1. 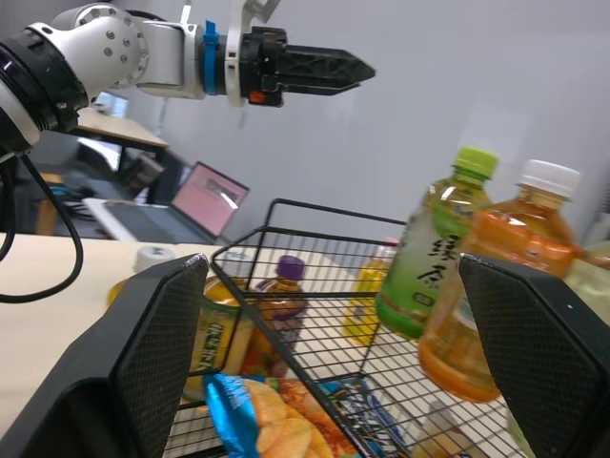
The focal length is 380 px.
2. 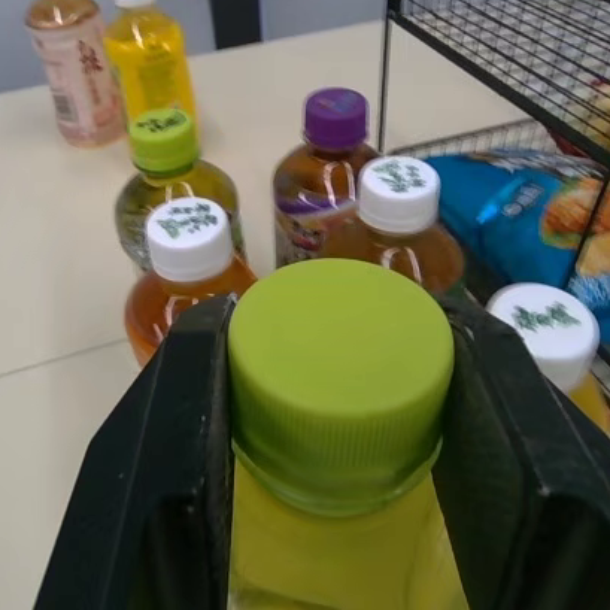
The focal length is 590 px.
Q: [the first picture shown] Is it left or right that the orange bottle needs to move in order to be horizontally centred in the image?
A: Left
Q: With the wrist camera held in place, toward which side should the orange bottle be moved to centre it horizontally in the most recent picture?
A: Right
